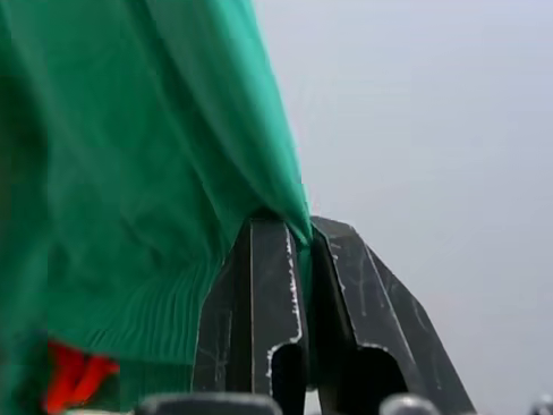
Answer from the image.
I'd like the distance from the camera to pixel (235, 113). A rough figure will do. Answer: It's about 0.08 m away.
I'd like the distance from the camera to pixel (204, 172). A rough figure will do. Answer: It's about 0.09 m away.
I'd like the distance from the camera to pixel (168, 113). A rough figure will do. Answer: It's about 0.09 m away.
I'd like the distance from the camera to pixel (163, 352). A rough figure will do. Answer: It's about 0.10 m away.
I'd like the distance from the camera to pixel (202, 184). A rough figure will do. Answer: It's about 0.10 m away.
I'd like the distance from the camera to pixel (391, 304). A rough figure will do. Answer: It's about 0.07 m away.
